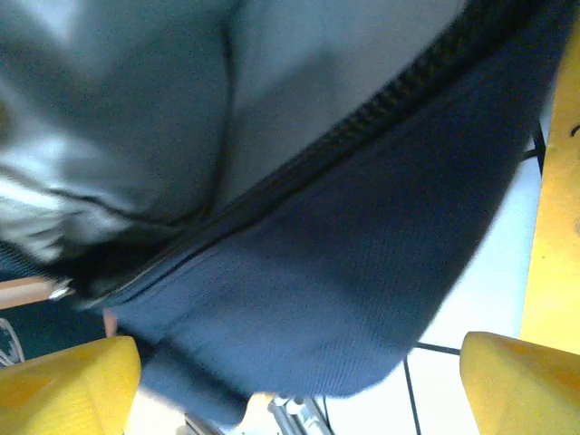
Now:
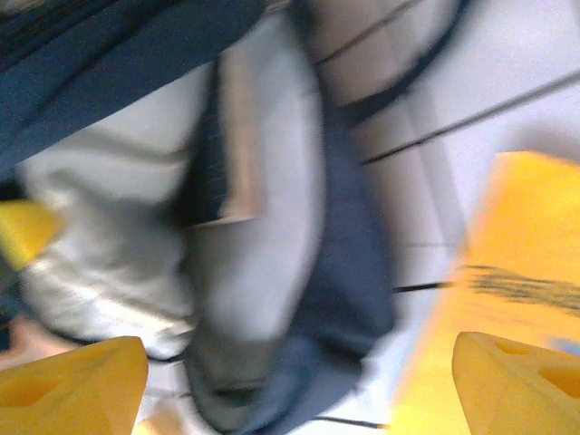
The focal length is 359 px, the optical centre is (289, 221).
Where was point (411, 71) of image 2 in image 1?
out of view
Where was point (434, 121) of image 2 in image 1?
out of view
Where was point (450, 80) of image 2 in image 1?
out of view
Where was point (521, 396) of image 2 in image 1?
on the gripper
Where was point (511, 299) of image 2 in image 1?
out of view
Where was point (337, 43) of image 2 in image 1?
out of view
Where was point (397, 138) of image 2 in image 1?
out of view
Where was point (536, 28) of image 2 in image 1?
out of view
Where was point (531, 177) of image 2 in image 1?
out of view
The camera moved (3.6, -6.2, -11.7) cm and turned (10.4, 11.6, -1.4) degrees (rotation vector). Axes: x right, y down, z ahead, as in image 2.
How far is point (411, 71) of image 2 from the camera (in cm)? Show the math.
Same point in image 1: out of view, so can't triangulate
Depth ≈ 25.2 cm
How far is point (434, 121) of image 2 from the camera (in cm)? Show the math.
Same point in image 1: out of view, so can't triangulate
Depth ≈ 24.4 cm
